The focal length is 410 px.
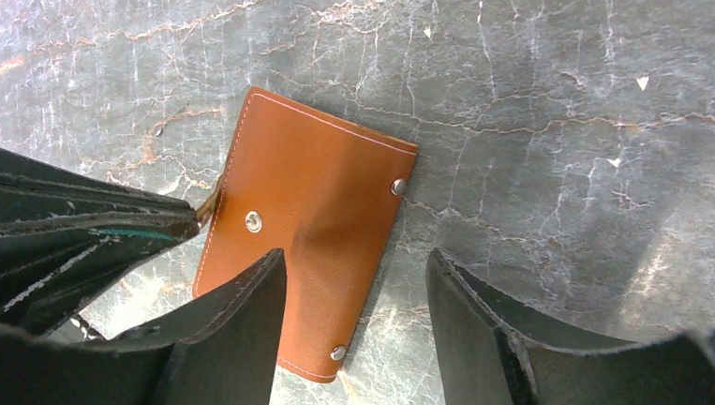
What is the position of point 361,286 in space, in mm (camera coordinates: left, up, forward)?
(-2, -33, 159)

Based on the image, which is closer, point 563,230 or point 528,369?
point 528,369

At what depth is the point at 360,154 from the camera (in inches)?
5.80

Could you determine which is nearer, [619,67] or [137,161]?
[619,67]

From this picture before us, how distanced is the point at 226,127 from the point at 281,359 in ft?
0.384

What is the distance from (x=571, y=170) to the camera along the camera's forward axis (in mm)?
129

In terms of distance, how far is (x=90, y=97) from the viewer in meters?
0.276

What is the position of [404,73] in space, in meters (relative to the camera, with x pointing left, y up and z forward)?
(-0.018, 0.050, 0.157)

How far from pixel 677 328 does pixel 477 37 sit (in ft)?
0.363

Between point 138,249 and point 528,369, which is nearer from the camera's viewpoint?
point 528,369

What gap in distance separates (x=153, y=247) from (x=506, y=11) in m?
0.154

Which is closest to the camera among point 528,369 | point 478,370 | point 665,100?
point 528,369

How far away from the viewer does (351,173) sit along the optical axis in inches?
5.88

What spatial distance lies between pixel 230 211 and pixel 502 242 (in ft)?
0.365

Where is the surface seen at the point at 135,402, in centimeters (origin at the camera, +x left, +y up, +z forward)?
(3.0, -2.7, 5.5)

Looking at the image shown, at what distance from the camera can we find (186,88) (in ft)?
0.733

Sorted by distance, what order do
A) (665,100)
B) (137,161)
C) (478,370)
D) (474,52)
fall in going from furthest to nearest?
(137,161) → (474,52) → (665,100) → (478,370)

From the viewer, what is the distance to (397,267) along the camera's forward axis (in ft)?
0.529

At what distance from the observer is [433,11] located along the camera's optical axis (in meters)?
0.150

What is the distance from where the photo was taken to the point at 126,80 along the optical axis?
253 millimetres

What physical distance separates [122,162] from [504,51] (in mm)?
235

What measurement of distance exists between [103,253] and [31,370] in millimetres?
116

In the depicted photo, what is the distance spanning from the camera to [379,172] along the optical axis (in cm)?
14.6
